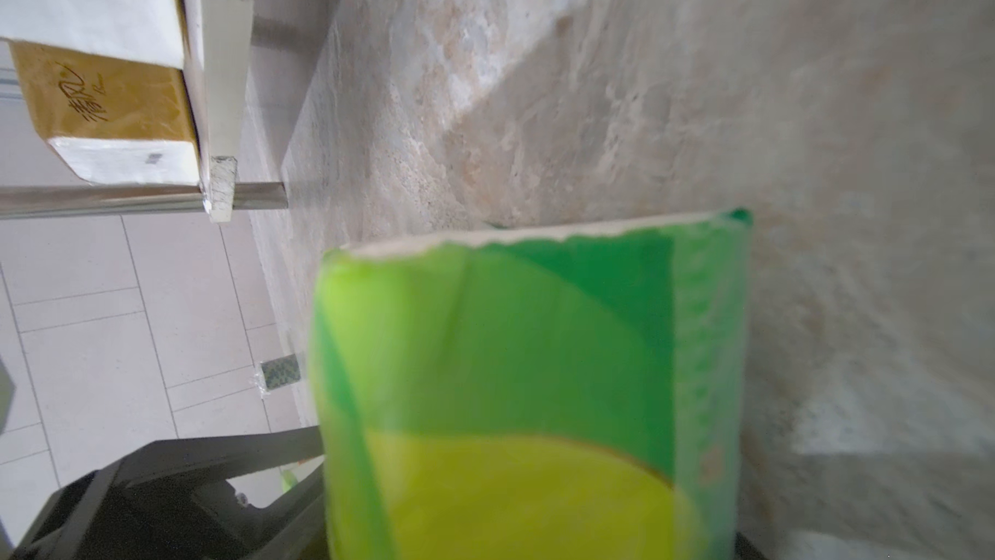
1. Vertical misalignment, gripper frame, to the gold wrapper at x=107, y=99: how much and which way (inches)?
up by 3.4
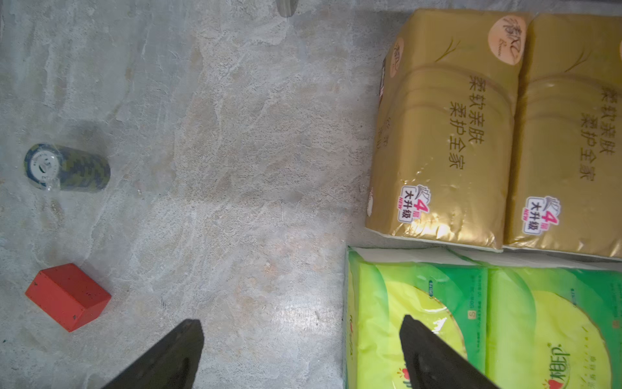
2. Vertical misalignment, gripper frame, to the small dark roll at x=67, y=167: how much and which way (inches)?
up by 1.1
